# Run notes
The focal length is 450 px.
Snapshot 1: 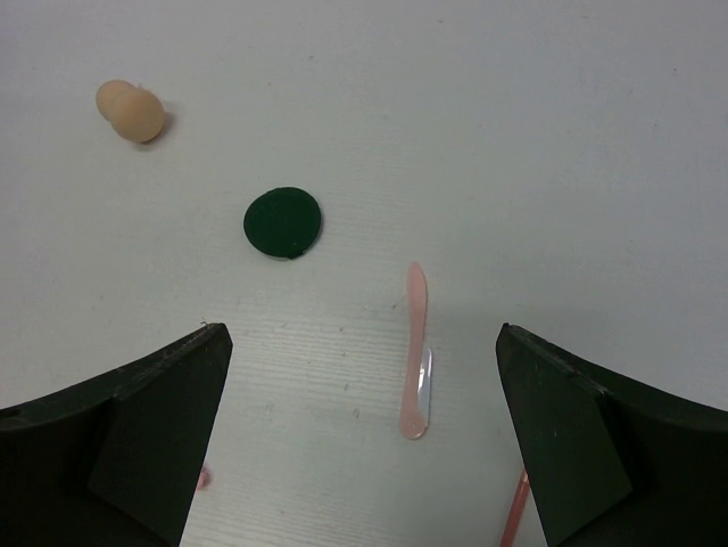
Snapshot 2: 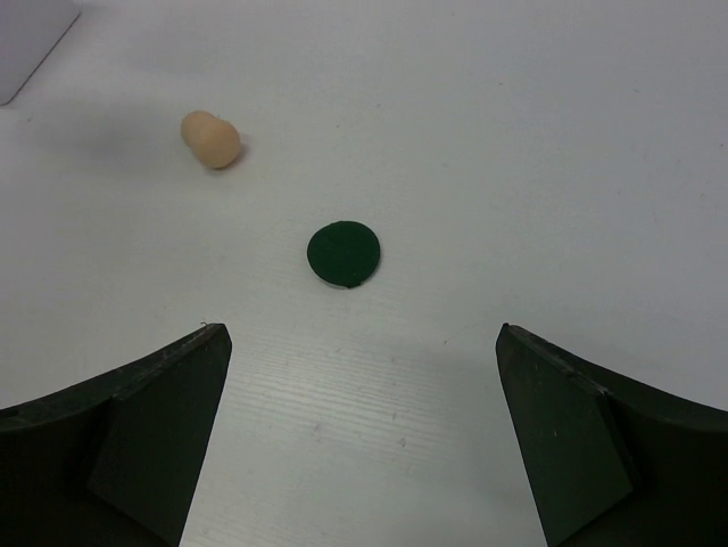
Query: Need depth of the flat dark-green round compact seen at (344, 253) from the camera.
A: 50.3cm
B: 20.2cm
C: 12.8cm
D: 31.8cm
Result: D: 31.8cm
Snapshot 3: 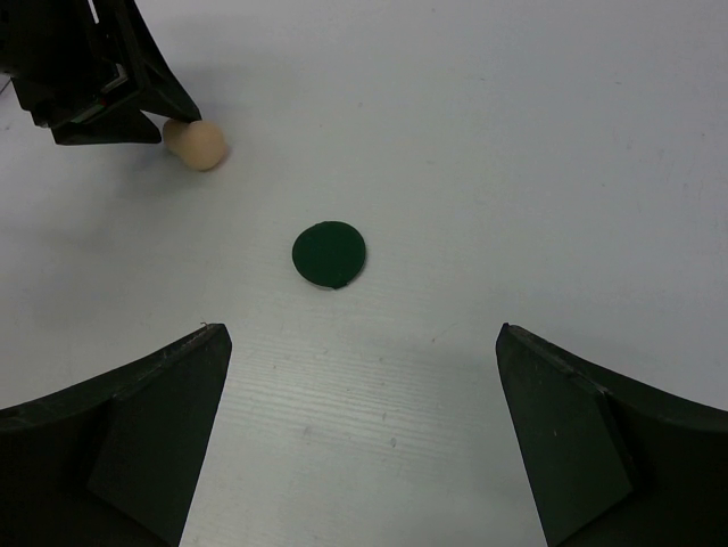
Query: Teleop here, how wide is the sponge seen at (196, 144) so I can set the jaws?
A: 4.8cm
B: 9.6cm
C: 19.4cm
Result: A: 4.8cm
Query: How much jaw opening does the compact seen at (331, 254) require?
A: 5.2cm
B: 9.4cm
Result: A: 5.2cm
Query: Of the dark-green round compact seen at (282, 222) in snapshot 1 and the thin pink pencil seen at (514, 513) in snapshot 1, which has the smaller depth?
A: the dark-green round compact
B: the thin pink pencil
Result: B: the thin pink pencil
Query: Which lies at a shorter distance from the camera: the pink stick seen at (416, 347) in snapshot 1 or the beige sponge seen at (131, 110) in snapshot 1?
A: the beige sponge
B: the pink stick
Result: B: the pink stick
